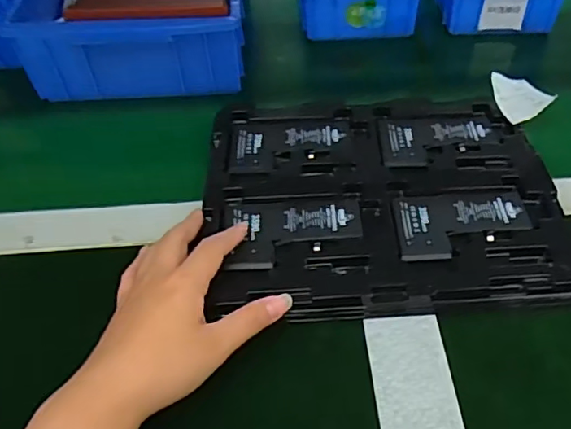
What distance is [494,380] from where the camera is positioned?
34.5 cm

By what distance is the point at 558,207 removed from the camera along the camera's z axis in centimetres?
41.7

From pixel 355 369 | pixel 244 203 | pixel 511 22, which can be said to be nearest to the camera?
pixel 355 369

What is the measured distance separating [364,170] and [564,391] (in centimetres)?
21.8

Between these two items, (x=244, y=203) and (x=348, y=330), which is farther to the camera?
(x=244, y=203)

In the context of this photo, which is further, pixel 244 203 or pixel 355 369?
pixel 244 203

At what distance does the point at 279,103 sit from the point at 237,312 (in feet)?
0.802

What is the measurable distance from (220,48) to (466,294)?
31.7cm

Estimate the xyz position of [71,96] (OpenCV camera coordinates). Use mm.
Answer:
(-208, -116, 570)

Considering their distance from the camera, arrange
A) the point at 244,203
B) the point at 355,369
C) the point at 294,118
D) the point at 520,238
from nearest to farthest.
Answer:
1. the point at 355,369
2. the point at 520,238
3. the point at 244,203
4. the point at 294,118

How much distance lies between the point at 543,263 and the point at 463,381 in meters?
0.103

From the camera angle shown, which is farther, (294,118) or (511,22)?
(511,22)

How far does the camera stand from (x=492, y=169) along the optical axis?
0.442 metres

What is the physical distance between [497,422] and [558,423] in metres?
0.037

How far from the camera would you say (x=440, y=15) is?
2.086ft

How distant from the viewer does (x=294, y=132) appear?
0.495m

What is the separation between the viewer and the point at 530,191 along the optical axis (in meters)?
0.424

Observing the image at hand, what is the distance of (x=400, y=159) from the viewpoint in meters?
0.459

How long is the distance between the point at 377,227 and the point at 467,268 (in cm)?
7.2

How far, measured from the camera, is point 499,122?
0.486 metres

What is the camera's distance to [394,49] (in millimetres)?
651

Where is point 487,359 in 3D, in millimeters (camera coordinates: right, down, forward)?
(132, 95, 354)

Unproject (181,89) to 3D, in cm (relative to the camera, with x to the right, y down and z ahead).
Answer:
(-9.9, -12.2, 55.4)
